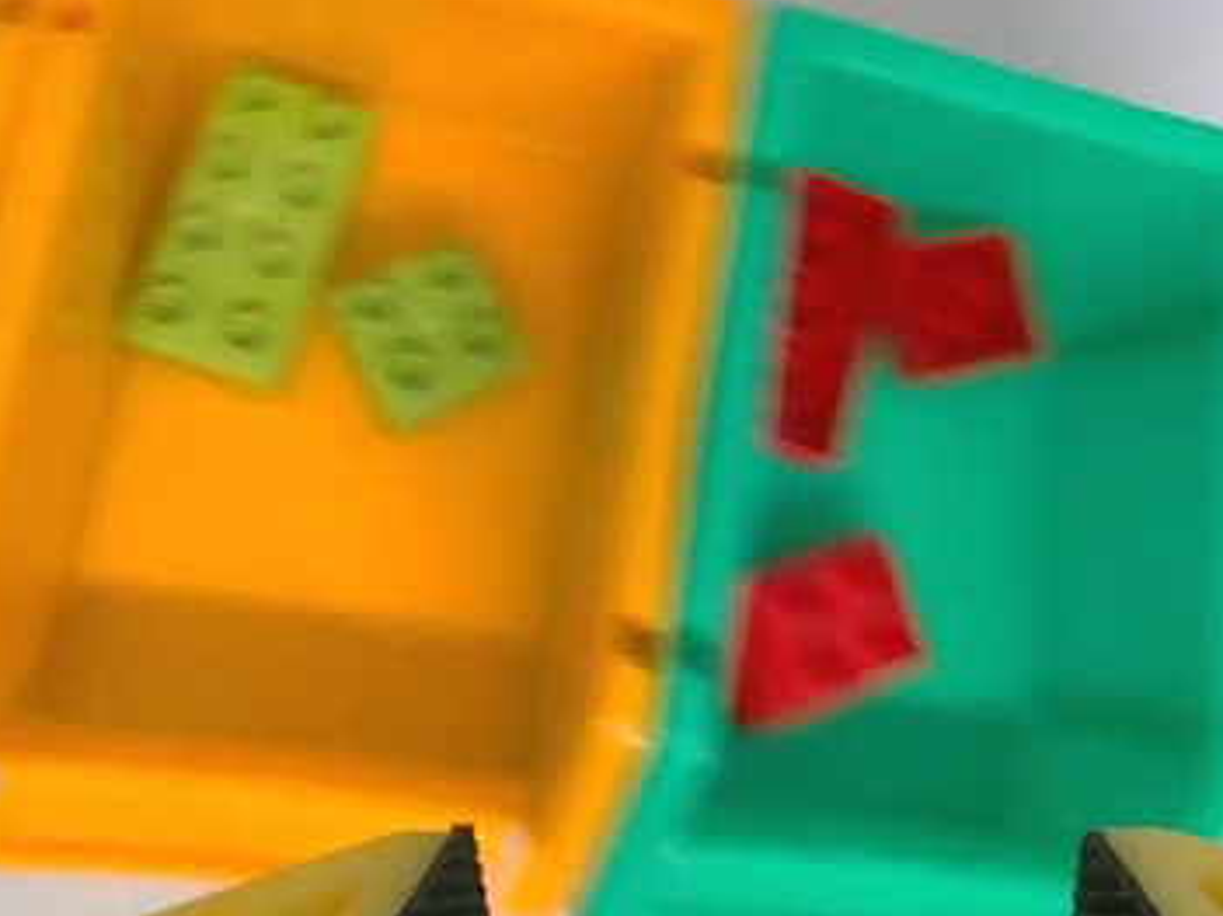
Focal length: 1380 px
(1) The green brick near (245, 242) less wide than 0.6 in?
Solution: no
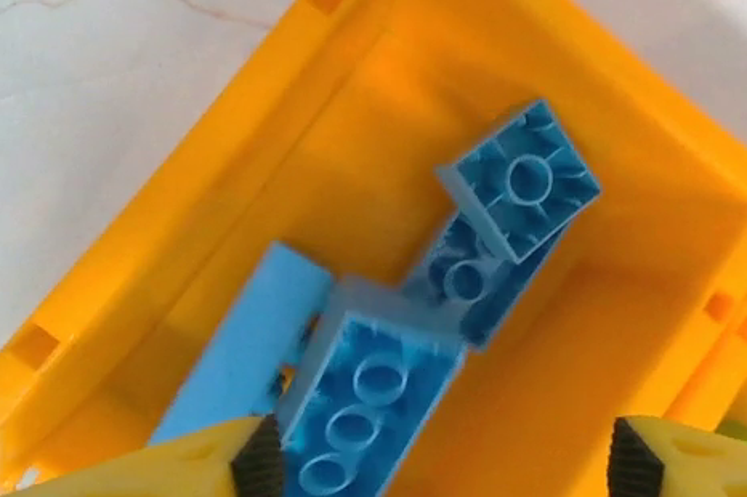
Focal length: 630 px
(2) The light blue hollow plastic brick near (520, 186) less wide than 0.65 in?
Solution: no
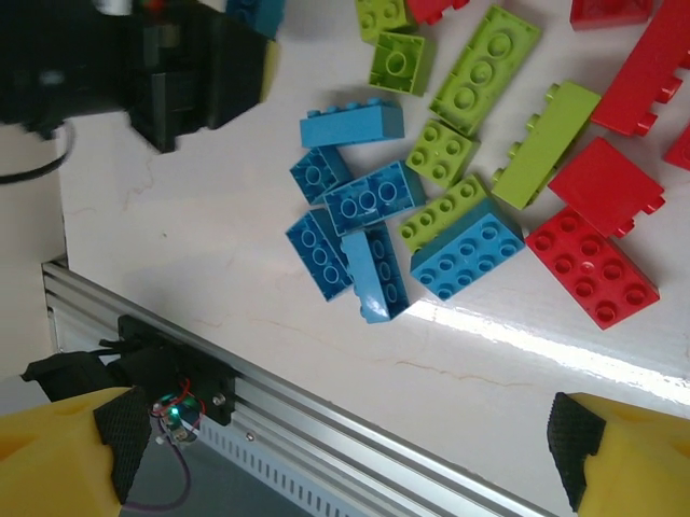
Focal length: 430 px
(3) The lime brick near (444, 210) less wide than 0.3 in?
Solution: no
